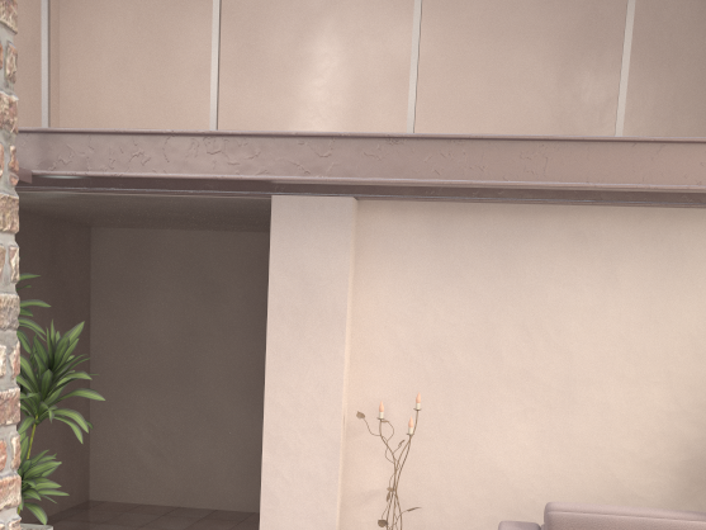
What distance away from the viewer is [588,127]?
25.0 feet

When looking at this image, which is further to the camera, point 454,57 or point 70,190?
point 454,57

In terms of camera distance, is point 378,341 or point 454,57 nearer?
point 378,341

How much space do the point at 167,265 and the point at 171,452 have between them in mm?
1358

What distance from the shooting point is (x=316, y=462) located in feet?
18.8

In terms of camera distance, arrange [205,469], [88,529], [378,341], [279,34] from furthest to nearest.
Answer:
[205,469], [279,34], [88,529], [378,341]

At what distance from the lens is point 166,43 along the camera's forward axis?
8.04m

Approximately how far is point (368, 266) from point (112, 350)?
3.32 m

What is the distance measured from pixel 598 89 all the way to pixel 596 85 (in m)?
0.03

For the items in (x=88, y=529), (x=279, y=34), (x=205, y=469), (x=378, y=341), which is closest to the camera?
(x=378, y=341)

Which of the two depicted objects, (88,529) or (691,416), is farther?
(88,529)

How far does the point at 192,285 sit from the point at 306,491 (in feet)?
10.2

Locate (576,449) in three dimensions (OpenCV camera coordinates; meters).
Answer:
(1.11, 0.91, 5.75)

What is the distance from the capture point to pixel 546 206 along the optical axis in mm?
5831

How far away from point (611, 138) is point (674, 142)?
0.26m

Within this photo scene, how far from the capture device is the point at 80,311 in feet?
27.7

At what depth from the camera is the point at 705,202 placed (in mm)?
5711

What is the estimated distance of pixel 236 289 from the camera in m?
8.50

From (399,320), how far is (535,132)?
224cm

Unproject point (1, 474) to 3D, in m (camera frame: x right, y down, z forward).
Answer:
(-0.59, 0.34, 1.89)

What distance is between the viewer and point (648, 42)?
299 inches

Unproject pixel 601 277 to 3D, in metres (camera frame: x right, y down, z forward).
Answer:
(1.20, 0.07, 5.78)

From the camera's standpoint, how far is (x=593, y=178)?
5.11 m
